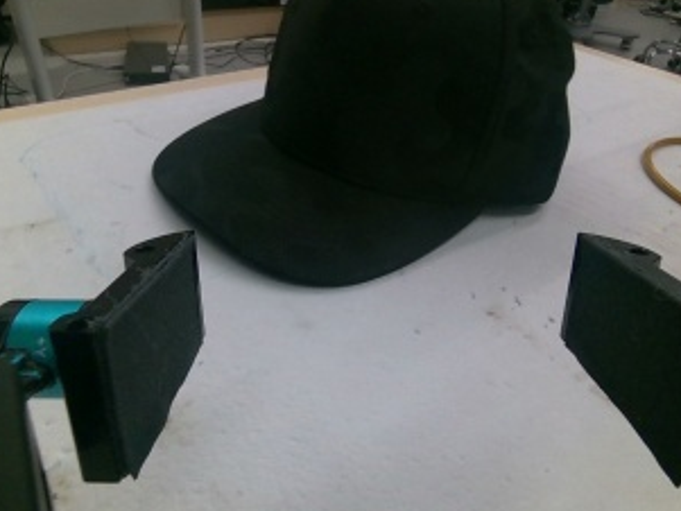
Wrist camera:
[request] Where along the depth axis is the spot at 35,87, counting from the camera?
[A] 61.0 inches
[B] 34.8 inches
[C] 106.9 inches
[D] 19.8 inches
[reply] A
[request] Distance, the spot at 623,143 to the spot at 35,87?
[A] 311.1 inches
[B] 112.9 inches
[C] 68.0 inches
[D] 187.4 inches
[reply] C
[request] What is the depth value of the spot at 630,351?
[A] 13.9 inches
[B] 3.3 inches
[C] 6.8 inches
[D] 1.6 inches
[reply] B
